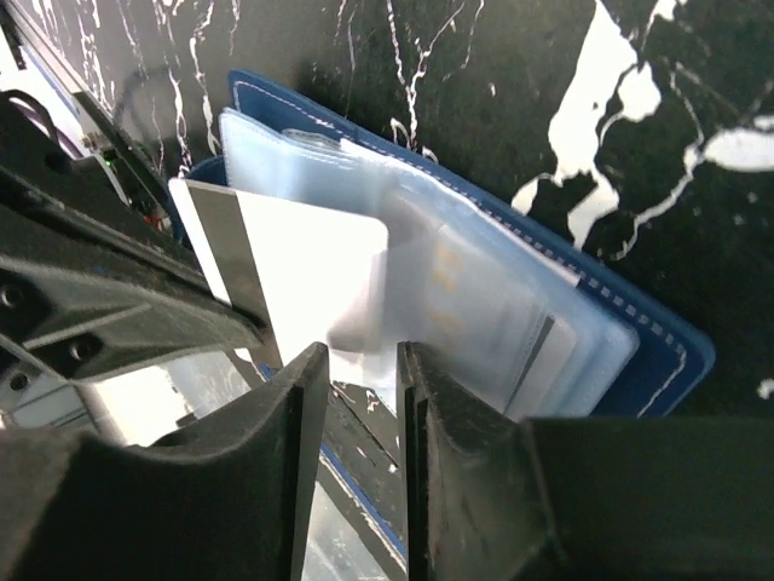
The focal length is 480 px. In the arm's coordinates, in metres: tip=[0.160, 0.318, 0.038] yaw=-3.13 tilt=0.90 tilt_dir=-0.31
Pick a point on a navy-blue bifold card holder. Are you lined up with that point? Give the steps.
Navy-blue bifold card holder: at (673, 357)
Spot straight below the gripper: (362, 348)
Gap right in the picture ≈ 0.074 m
Gap up in the picture ≈ 0.040 m
Picture right, in the arm's axes = (cos(yaw), sin(yaw)) = (cos(-3.13), sin(-3.13)) = (-1.000, -0.012)
Picture up, in the arm's axes = (-sin(yaw), cos(yaw)) = (0.012, -1.000)
Move = gap right × picture right + gap up × picture up = 0.074 × (-1.000, -0.012) + 0.040 × (0.012, -1.000) = (-0.074, -0.041) m
New position = tip + move = (0.160, 0.318) + (-0.074, -0.041) = (0.086, 0.277) m
Distance to move = √((-0.074)² + (-0.041)²) = 0.085 m
Lined up (within 0.02 m)? 0.085 ≥ 0.02, so no
